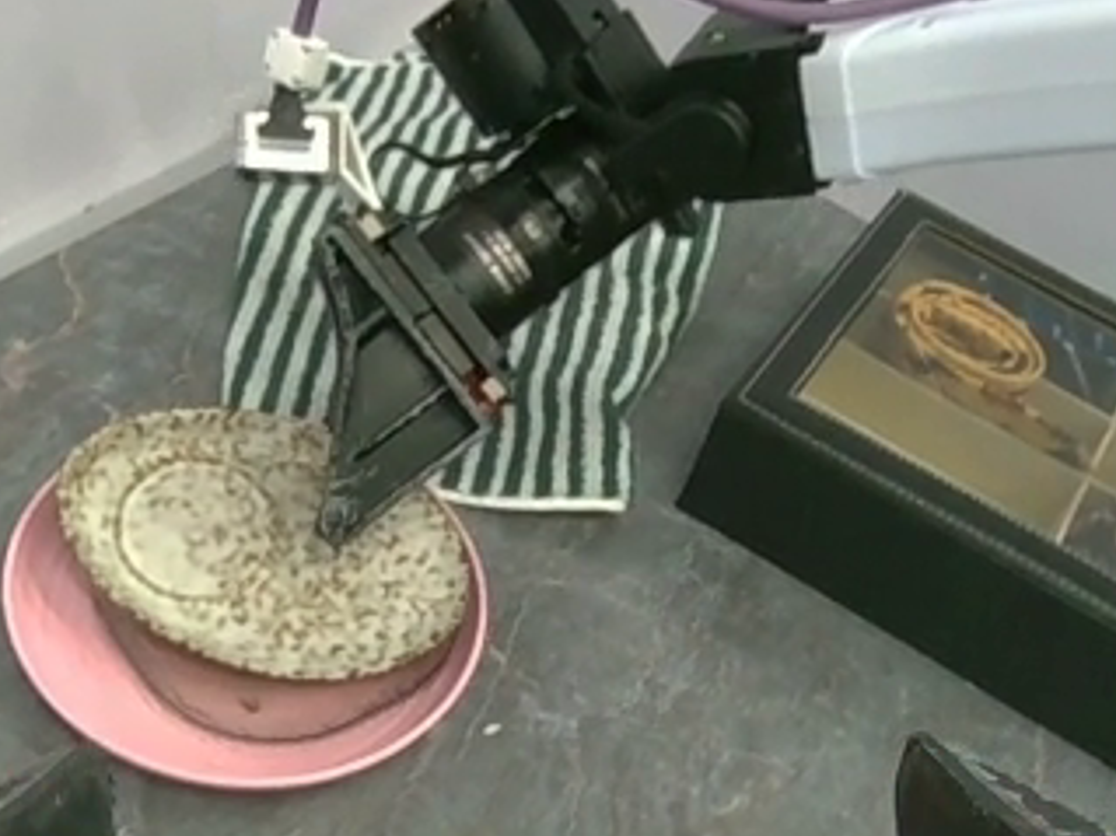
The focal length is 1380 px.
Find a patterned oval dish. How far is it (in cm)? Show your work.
Location: (190, 505)
Edge pixels: (62, 511), (469, 579)
Apparent size = sqrt((469 - 62)^2 + (579 - 511)^2) = 413 px
True size: about 17.3 cm
Depth = focal length * true size / apparent size = 1380 * 17.3 / 413 = 57.8 cm
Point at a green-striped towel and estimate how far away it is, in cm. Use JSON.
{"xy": [585, 358], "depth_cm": 69.3}
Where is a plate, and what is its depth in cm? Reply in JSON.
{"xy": [82, 673], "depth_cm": 53.6}
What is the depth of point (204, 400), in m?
0.67
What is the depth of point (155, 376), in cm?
67.7
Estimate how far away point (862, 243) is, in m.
0.75
